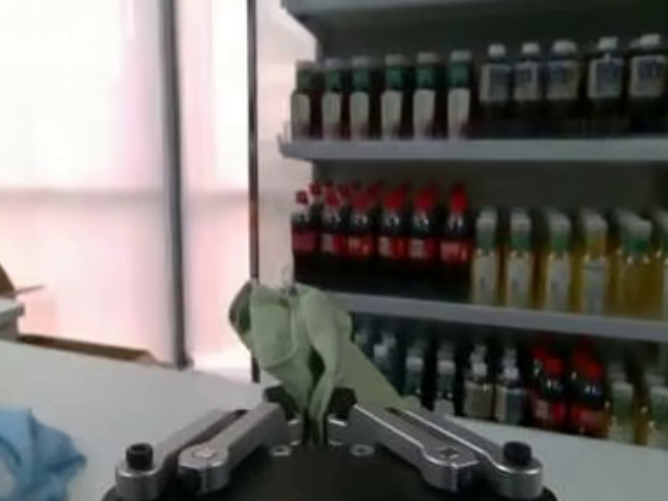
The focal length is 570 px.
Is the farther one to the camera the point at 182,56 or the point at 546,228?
the point at 182,56

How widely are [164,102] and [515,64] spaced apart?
4.259 feet

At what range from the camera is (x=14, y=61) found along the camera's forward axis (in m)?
2.219

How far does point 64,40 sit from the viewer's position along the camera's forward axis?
7.021 feet

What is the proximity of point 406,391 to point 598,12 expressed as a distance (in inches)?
38.46

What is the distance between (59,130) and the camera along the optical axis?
2218mm

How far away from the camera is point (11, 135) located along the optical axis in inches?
90.22

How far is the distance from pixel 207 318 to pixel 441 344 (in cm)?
105.2

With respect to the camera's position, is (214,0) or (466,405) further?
(214,0)

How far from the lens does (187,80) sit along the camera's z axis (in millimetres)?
2045

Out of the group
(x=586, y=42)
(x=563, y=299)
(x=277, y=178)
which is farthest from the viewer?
(x=277, y=178)

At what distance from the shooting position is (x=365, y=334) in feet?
4.788

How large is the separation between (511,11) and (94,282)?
1832mm

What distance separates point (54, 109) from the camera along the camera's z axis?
2.209 meters

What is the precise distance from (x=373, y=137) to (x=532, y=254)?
1.421 ft

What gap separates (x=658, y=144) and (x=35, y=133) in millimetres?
2180

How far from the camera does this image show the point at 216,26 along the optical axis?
199.3 centimetres

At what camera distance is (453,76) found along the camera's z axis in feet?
4.146

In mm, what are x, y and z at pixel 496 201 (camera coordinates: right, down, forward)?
(418, -128, 1543)

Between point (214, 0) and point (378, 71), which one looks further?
point (214, 0)

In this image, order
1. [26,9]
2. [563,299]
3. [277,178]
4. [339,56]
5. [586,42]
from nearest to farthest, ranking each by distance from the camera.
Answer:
1. [563,299]
2. [586,42]
3. [339,56]
4. [277,178]
5. [26,9]

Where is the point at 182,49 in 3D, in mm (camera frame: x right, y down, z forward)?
(-556, -730, 2028)

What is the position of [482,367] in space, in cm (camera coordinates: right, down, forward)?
(32.8, 26.2, 131.6)
